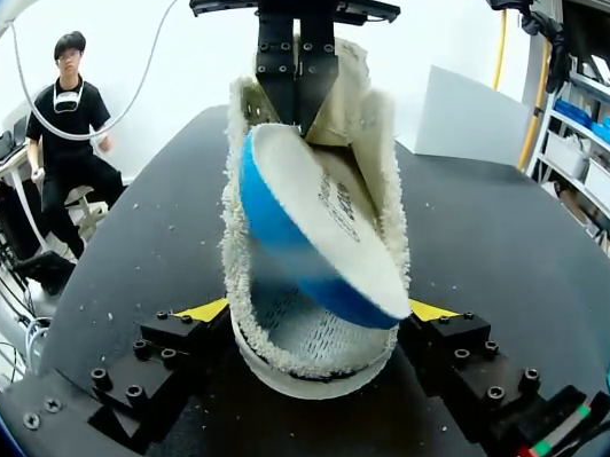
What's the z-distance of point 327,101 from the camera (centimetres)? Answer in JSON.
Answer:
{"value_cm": 11.6}
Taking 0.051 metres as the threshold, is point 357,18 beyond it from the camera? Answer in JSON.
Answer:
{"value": true}
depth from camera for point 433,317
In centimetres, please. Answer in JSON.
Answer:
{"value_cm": 8.3}
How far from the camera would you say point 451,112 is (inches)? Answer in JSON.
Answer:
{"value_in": 11.2}
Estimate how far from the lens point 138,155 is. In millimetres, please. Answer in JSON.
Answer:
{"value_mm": 1395}
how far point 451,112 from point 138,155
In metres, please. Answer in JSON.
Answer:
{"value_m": 1.847}
